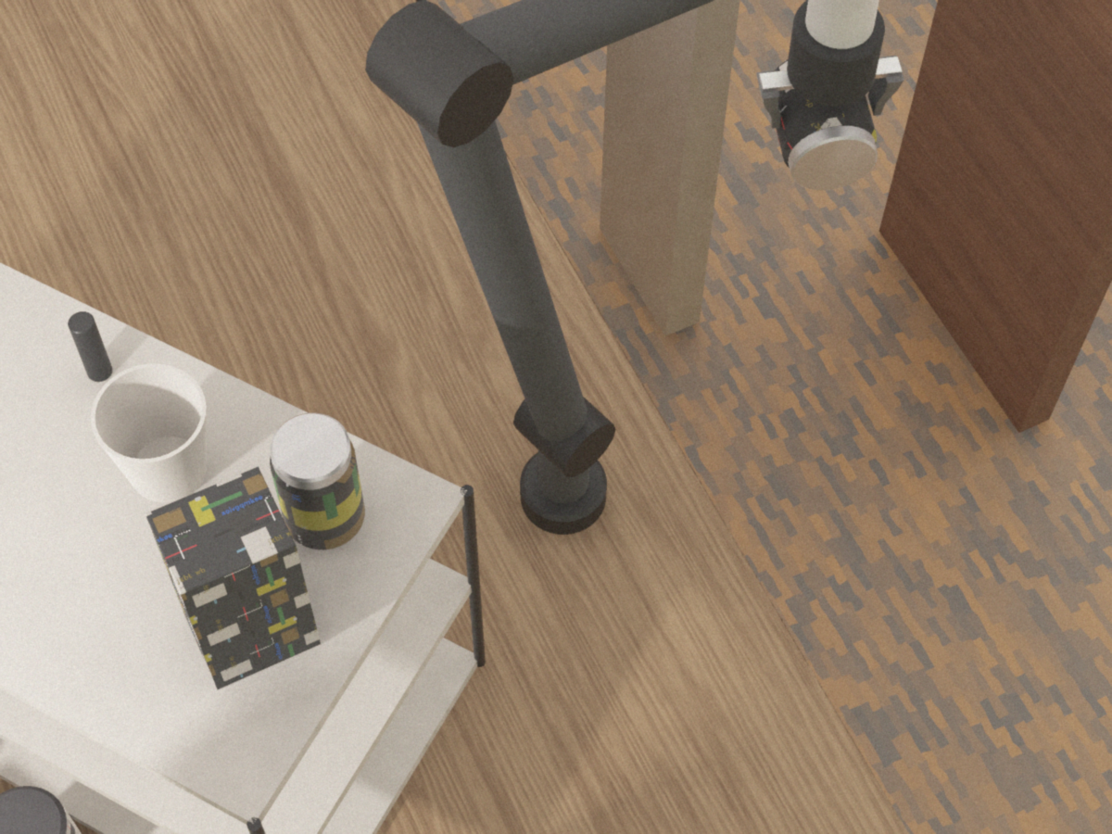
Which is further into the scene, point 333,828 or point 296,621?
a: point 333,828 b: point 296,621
a
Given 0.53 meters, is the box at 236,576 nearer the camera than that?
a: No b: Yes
a
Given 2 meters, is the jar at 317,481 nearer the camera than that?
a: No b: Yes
b
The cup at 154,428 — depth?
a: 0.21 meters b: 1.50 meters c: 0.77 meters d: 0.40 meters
b
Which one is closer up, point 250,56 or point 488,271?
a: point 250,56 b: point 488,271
b
